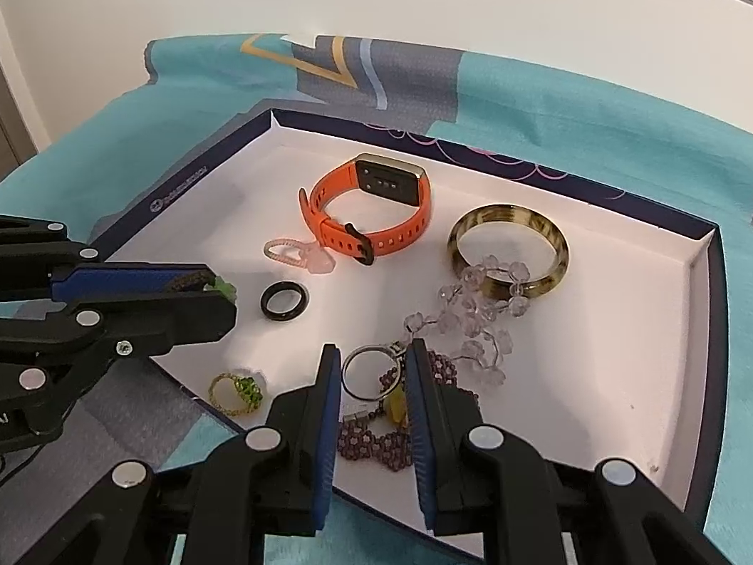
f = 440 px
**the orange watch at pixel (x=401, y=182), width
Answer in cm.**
I'd say 6.7 centimeters.

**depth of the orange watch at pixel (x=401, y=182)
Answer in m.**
Roughly 0.239 meters.

